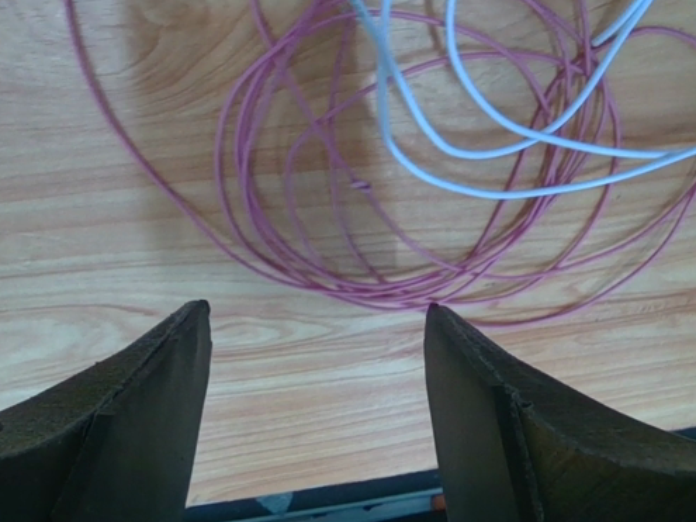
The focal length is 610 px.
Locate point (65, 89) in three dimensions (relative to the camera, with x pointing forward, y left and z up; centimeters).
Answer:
(12.9, 6.2, 3.8)

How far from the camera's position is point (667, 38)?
0.147 meters

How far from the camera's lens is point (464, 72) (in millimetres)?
134

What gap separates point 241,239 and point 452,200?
2.23 inches

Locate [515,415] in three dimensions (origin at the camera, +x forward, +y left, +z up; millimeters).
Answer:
(84, -22, -21)

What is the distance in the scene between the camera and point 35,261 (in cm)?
15.1

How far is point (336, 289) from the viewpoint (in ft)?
0.559

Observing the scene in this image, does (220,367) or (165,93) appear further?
(220,367)

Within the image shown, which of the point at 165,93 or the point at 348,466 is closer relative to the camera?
the point at 165,93

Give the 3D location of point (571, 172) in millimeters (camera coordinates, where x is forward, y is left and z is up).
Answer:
(163, -59, 24)

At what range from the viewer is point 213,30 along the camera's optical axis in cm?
12.8

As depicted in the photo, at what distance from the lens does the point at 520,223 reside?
0.170 metres

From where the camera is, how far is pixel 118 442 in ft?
0.260

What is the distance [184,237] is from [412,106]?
2.62 inches

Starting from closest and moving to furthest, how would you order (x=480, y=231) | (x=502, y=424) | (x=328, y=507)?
(x=502, y=424) < (x=480, y=231) < (x=328, y=507)

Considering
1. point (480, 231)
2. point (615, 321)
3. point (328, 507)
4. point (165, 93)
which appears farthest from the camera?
point (328, 507)

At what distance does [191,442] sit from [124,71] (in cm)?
8.1

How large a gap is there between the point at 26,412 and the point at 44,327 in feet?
0.298

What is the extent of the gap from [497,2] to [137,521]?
0.410ft

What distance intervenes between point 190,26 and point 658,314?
16.6 centimetres

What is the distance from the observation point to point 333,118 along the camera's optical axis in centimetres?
14.4

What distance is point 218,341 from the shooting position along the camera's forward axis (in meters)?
0.175

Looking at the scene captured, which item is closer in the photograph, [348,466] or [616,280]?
[616,280]
